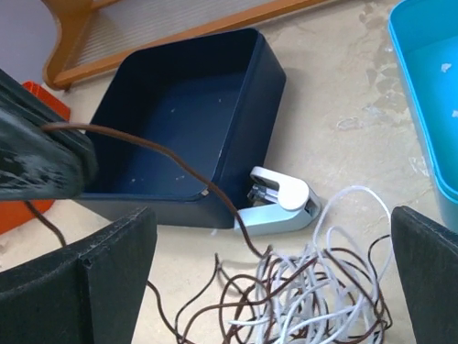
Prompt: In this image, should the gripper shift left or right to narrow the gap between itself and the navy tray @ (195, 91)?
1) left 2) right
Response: 1

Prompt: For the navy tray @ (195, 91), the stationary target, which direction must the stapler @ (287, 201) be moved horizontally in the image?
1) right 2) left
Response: 2

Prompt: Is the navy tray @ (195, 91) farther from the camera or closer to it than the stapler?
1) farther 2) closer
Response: 1

